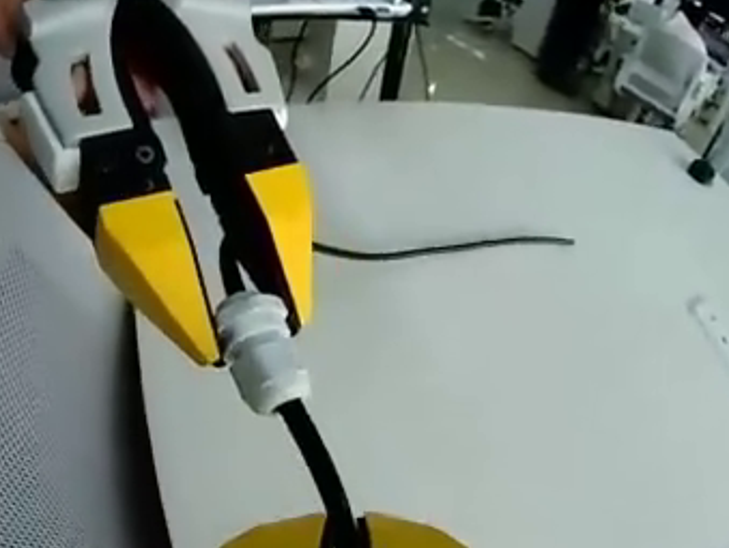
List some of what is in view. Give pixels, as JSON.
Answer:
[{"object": "black cable", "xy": [317, 460]}]

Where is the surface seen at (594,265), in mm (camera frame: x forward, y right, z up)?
(464, 258, 12)

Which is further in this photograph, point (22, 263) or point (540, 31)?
point (540, 31)

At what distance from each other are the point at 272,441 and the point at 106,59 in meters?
0.24

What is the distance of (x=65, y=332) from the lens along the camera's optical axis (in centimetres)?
25.1

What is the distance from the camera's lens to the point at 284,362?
4.22 inches

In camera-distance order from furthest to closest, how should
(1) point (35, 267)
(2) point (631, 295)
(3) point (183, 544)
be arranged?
(2) point (631, 295) → (1) point (35, 267) → (3) point (183, 544)

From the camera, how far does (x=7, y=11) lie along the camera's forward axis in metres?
0.10

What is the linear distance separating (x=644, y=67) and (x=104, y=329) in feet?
10.01

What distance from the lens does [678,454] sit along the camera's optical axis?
311 mm

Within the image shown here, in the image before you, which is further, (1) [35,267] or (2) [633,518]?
(2) [633,518]

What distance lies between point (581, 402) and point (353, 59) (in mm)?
1905

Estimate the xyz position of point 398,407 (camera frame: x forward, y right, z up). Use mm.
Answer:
(305, 25, -92)

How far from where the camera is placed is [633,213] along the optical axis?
572 mm

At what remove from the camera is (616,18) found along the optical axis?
2.74m

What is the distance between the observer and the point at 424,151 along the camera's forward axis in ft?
1.81

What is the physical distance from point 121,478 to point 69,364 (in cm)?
8.2

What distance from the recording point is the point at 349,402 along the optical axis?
301mm
